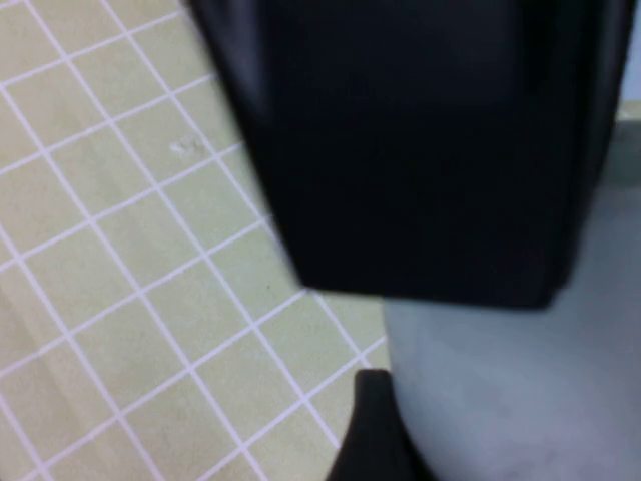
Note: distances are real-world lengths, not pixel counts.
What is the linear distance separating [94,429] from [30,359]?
4.8 cm

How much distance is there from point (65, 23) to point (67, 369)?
21.4cm

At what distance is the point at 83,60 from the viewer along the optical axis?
14.74 inches

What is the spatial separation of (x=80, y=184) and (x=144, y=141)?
0.150 ft

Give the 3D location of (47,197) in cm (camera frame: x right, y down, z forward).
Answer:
(-14.7, -2.8, 33.8)

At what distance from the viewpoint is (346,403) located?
33.3 centimetres

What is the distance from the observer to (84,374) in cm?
30.7

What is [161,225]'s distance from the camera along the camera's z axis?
344 mm

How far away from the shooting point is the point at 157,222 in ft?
1.130

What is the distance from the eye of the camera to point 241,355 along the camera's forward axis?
12.86 inches

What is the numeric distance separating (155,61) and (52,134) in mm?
80

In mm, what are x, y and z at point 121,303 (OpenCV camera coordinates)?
(-101, 29, 323)

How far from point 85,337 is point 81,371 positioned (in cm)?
1.8

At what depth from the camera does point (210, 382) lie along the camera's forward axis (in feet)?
1.042

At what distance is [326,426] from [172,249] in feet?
0.423

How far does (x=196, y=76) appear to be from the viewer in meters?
0.390

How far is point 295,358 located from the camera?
334mm

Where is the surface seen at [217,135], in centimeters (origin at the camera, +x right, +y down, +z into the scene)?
(-5.9, -7.0, 37.8)
